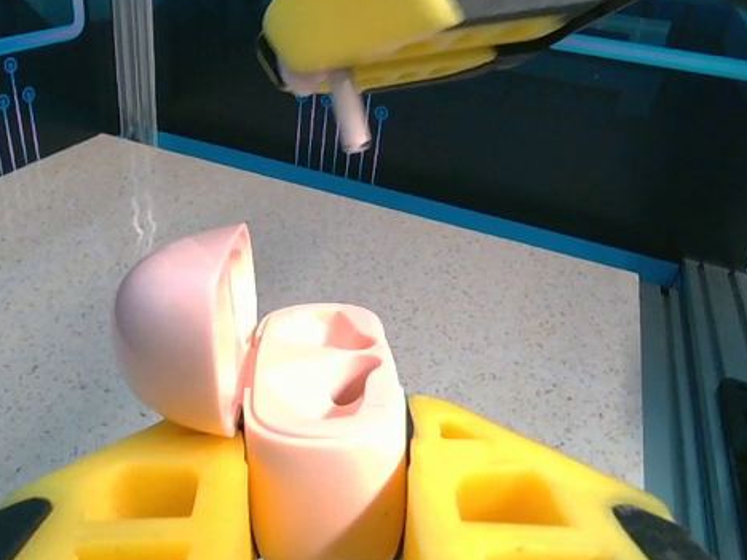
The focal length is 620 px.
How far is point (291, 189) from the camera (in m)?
0.761
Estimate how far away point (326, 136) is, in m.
0.810
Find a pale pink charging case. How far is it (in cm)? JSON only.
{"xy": [308, 372], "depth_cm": 8.0}
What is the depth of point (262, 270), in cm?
59.6
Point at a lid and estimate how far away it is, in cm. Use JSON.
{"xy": [187, 300], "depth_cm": 7.2}
